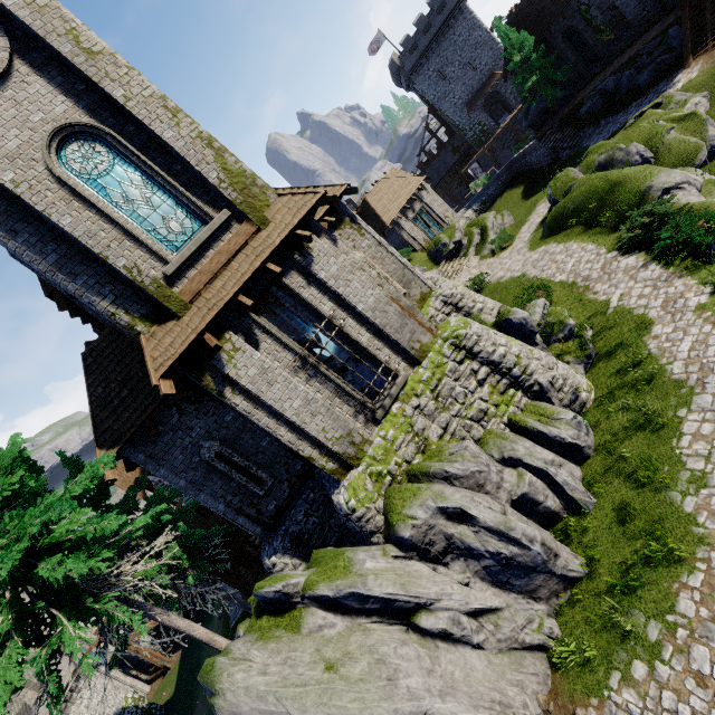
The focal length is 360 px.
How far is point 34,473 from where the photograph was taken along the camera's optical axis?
37.1ft

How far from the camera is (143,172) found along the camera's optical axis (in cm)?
960

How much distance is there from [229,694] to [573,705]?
282 inches

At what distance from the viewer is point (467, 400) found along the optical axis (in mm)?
11344

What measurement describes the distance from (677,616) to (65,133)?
17445 millimetres

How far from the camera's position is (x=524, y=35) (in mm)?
31172

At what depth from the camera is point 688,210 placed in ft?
43.9

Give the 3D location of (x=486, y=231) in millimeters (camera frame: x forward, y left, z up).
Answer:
(27500, -9926, 9668)

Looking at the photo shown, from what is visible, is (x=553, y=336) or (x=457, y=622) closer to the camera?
(x=457, y=622)

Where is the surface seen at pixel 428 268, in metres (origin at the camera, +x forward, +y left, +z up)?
(30.55, -6.06, 7.59)

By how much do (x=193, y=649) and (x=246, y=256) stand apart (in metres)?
41.4

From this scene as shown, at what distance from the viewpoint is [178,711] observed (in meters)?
28.8

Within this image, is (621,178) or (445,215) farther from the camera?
(445,215)

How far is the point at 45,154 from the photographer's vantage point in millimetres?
8688

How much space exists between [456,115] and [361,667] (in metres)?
61.2

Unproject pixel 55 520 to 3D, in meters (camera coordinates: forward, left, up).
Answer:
(6.54, 5.52, -2.97)

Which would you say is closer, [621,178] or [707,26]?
[621,178]

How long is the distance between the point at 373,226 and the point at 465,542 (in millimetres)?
30949

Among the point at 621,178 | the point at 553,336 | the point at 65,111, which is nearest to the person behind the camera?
the point at 65,111

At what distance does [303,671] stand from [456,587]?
3878 mm

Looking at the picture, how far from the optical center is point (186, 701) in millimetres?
28688

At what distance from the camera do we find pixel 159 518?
14008 mm

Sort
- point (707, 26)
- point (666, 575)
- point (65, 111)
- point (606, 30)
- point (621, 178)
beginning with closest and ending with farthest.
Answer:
1. point (666, 575)
2. point (65, 111)
3. point (621, 178)
4. point (707, 26)
5. point (606, 30)
